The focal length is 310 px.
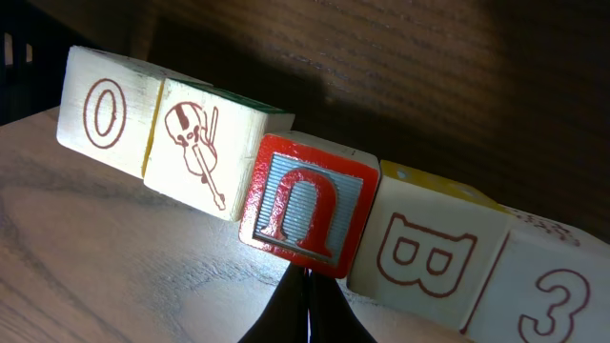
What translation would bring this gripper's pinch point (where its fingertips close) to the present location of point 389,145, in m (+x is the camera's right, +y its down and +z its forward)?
(0.028, -0.043, 0.003)

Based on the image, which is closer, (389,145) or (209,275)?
(389,145)

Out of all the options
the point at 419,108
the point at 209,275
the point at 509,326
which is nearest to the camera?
the point at 509,326

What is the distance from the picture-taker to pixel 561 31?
0.272 ft

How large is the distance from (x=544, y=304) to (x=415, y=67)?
0.223ft

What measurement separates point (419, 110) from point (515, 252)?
0.152 ft

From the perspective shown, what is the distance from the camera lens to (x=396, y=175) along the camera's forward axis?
0.074 metres

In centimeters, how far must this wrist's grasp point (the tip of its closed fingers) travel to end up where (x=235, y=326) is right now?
4.6

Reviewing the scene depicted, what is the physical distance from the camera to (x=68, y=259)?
13.5 cm

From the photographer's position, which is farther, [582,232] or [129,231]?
[129,231]

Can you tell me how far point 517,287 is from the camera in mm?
67

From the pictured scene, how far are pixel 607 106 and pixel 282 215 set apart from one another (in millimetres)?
93

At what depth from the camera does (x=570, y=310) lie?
0.066m

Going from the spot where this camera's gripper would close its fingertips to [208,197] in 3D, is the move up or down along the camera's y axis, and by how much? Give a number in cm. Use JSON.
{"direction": "up", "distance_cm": 2.8}

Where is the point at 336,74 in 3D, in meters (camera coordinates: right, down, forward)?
(0.011, -0.030, 0.097)

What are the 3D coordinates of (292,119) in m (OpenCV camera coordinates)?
(-0.003, -0.016, 0.100)

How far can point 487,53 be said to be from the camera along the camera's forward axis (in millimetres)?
87

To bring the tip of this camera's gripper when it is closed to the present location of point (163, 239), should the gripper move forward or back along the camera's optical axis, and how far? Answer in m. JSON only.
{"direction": "forward", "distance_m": 0.027}

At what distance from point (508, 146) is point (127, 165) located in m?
0.110

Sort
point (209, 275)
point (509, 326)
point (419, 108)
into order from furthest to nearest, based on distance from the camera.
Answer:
1. point (209, 275)
2. point (419, 108)
3. point (509, 326)

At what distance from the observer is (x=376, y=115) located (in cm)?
9.7

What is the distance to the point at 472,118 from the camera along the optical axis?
0.091 meters

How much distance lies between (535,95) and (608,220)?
0.136 ft

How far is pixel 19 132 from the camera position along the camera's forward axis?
0.129 metres

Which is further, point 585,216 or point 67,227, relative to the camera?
point 67,227

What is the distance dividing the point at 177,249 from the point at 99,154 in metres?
0.050

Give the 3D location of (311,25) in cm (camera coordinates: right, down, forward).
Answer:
(0.3, -4.5, 9.6)
